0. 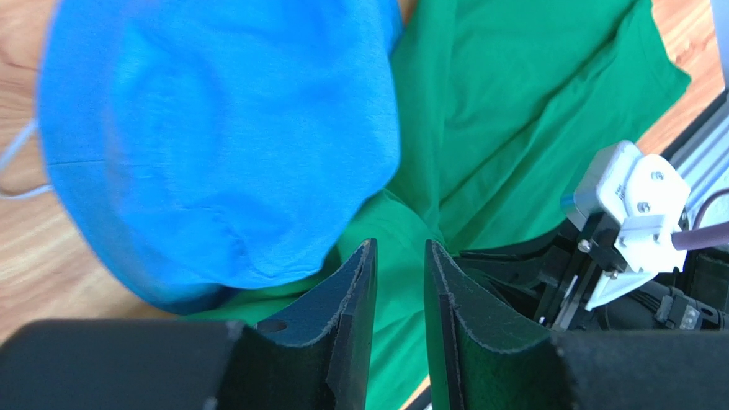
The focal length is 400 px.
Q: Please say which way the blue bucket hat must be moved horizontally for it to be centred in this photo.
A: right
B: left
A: A: right
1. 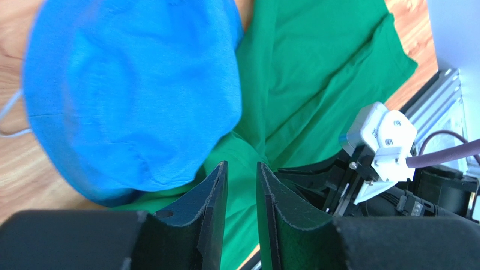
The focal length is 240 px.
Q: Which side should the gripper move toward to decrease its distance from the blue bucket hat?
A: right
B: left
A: B: left
